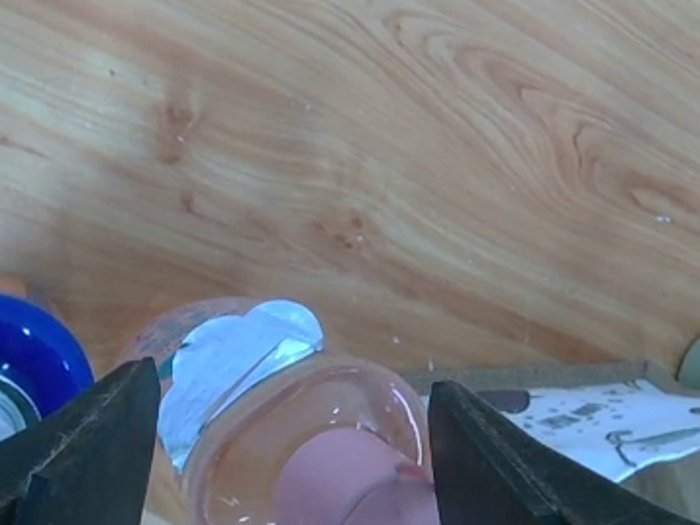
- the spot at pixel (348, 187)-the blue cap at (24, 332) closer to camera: blue cap at (24, 332)
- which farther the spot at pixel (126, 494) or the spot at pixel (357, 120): spot at pixel (357, 120)
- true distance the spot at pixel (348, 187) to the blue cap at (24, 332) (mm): 196
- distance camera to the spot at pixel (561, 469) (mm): 98
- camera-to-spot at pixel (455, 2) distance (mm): 372
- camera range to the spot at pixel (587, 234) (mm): 404
